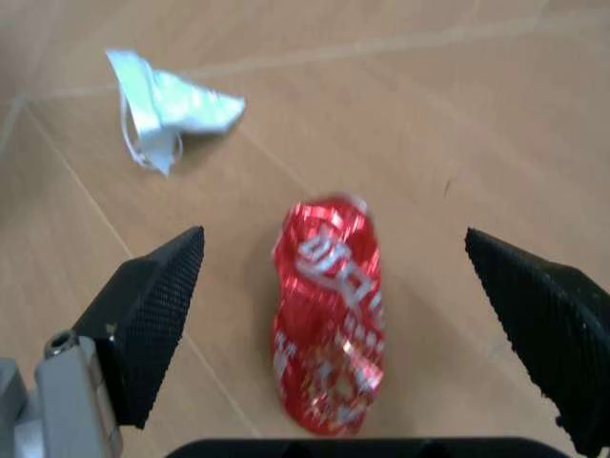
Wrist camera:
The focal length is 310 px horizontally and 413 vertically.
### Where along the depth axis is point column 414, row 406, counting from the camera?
Depth: 224 millimeters.

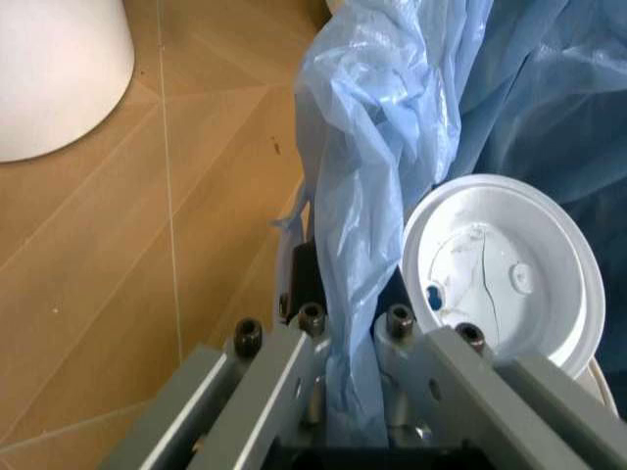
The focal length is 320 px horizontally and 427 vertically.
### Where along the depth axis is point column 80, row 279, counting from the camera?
Depth: 453 millimeters.

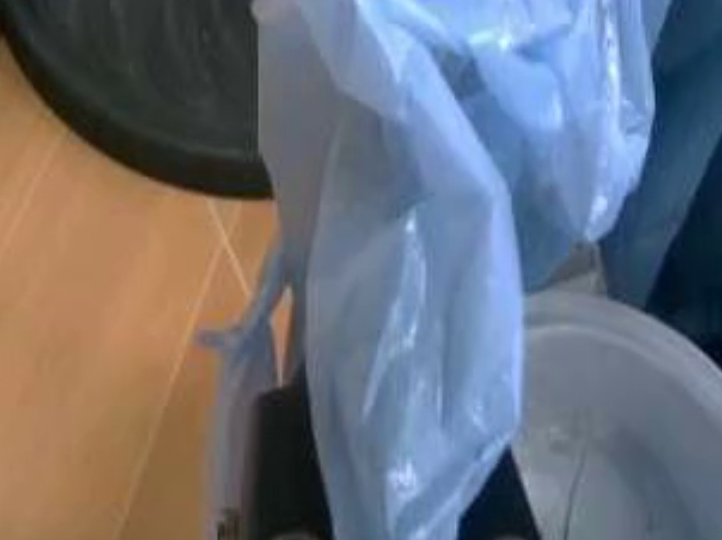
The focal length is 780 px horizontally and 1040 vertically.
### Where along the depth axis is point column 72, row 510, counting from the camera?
Depth: 466 millimeters.

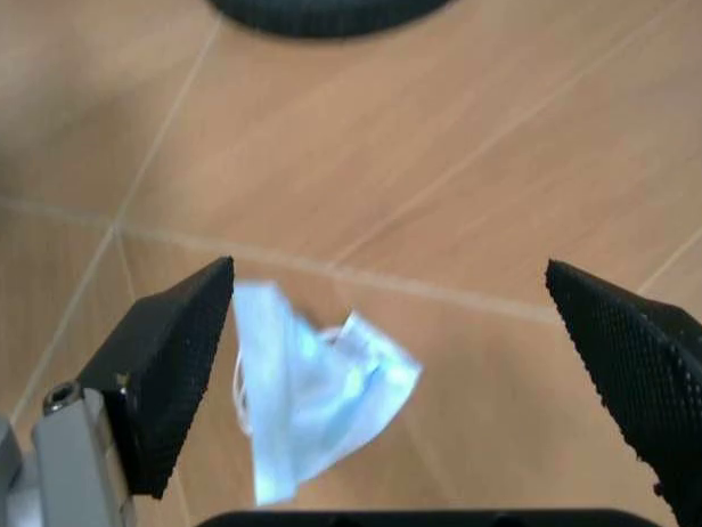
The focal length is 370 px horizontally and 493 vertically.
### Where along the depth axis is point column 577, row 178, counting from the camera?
Depth: 312 millimeters.

